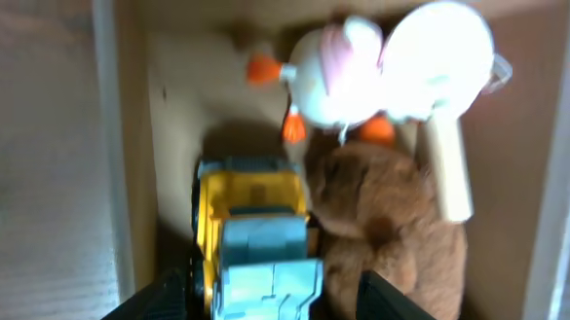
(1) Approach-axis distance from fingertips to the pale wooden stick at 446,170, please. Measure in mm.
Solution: 63 mm
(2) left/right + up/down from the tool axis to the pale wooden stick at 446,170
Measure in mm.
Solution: Right 86 mm, up 9 mm
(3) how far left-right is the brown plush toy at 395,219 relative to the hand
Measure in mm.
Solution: Right 61 mm
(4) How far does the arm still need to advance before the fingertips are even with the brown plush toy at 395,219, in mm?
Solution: 51 mm
